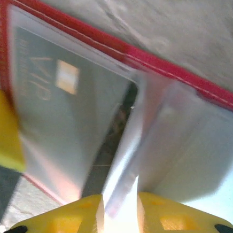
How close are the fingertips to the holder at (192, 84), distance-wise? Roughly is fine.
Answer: 60 mm.
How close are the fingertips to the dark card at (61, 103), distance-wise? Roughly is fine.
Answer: 52 mm.
